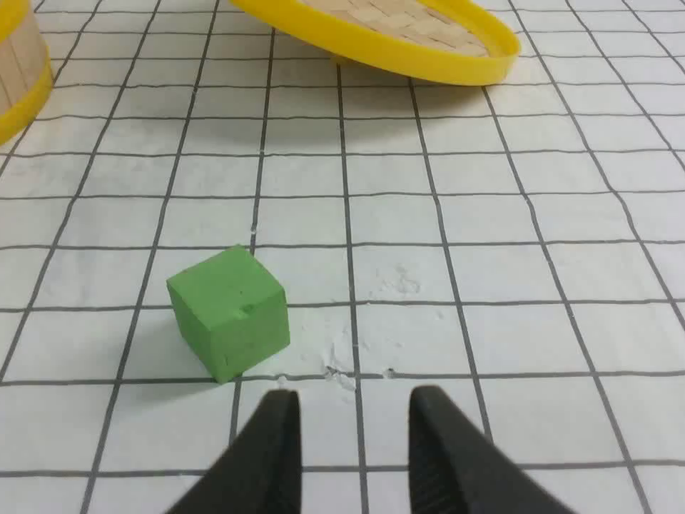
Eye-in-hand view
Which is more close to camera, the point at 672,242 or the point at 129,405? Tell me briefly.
That's the point at 129,405.
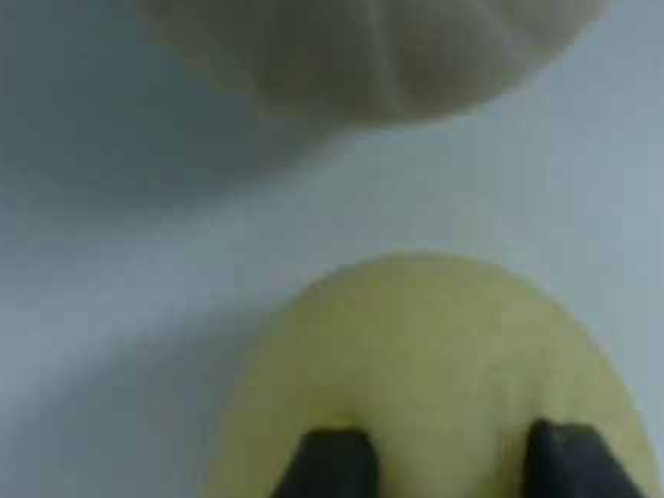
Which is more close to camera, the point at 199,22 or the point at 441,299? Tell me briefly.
That's the point at 199,22.
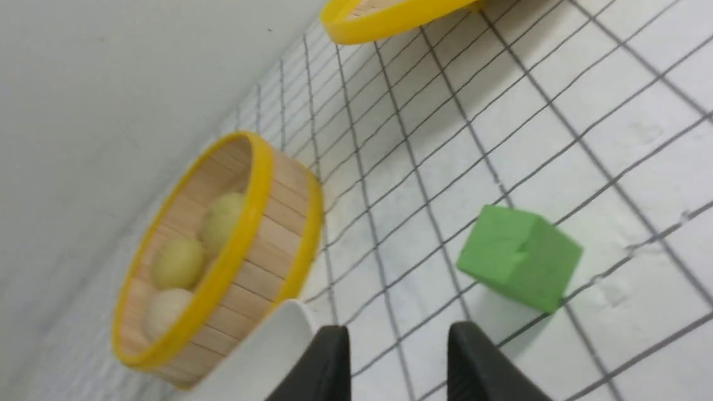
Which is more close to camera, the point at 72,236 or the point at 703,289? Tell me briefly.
That's the point at 703,289.
